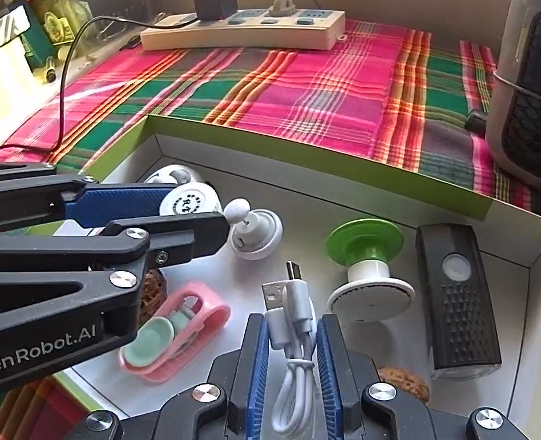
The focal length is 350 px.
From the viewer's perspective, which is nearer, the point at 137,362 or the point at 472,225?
the point at 137,362

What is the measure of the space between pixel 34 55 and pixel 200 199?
0.58 metres

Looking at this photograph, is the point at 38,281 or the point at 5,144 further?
the point at 5,144

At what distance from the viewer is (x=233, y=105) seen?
26.6 cm

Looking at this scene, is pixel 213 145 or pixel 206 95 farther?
pixel 206 95

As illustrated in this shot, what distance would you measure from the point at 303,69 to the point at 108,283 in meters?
0.27

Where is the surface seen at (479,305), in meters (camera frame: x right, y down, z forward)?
(0.078, 0.031, 0.112)

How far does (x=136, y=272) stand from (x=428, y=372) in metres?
0.11

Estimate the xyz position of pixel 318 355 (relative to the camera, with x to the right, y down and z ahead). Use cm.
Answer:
(1.5, 4.2, 10.4)

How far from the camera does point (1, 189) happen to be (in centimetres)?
10.5

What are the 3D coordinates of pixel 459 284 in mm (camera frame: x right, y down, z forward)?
(72, 24, 119)

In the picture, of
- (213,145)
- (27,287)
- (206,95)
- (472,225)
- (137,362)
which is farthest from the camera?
(206,95)

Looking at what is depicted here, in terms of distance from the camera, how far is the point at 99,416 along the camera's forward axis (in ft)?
0.21

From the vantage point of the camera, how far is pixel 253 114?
25.2cm

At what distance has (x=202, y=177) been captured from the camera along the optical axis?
0.686 ft

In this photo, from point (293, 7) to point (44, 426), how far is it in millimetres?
429

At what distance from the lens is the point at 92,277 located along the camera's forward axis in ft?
0.26

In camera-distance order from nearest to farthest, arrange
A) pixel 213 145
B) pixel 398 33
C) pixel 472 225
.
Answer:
pixel 472 225, pixel 213 145, pixel 398 33

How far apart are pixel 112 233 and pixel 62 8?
0.54m

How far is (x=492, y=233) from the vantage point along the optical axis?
13.8 centimetres

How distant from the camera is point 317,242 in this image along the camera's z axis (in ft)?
0.55

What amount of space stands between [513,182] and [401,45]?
222 millimetres

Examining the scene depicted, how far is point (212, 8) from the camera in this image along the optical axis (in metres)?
0.35
